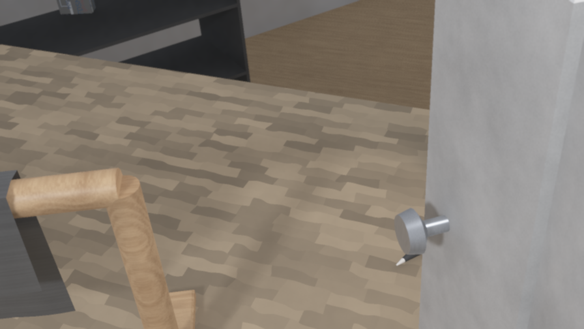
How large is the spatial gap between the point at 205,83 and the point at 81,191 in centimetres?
51.3

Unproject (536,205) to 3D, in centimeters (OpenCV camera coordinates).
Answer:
(10.7, 1.8, 29.8)

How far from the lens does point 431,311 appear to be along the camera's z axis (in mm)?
467

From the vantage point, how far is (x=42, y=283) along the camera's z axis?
493mm

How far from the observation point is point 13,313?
0.511 meters

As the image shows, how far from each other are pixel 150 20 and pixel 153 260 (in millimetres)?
1475

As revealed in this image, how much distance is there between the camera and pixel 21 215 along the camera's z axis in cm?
42.1

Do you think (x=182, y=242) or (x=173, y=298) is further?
(x=182, y=242)

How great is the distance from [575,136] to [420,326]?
267mm

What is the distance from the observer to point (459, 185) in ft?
1.226

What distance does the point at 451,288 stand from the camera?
421 mm

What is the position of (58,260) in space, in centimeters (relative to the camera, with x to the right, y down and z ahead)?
(-22.4, 9.3, 65.7)

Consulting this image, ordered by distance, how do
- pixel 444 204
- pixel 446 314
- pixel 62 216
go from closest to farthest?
pixel 444 204, pixel 446 314, pixel 62 216

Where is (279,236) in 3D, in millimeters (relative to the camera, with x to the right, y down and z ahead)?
(-12, 70, 661)

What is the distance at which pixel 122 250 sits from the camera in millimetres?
447

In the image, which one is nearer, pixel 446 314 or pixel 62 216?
pixel 446 314

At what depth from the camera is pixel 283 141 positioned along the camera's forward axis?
79.0cm

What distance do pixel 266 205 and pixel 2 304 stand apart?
0.278 metres

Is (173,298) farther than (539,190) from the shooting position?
Yes

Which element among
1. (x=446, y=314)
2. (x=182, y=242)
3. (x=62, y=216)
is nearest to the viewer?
(x=446, y=314)

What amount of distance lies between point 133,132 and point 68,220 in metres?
0.162

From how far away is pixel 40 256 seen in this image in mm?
477

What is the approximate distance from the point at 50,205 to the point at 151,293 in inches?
3.80
